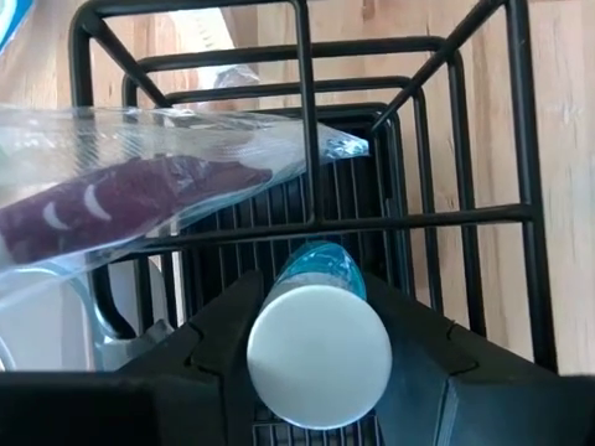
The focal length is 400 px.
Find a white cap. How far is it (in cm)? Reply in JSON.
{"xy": [319, 351], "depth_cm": 6.2}
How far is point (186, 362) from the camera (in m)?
0.061
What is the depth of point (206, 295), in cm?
15.0
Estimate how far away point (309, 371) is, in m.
0.062
